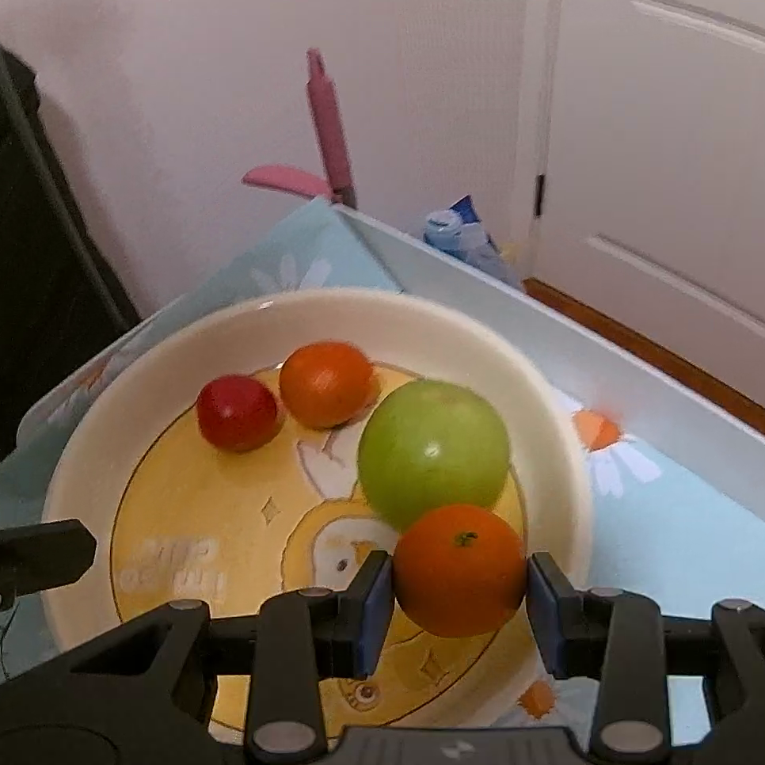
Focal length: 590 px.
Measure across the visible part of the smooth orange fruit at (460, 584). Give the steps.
Physical size ≈ 3.2 cm
Edge pixels: (455, 504), (464, 636)
Size in the image = sqrt((464 - 455)^2 + (636 - 504)^2) = 132 px
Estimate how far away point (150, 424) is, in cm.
23.0
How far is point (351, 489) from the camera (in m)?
0.223
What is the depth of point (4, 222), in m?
0.374
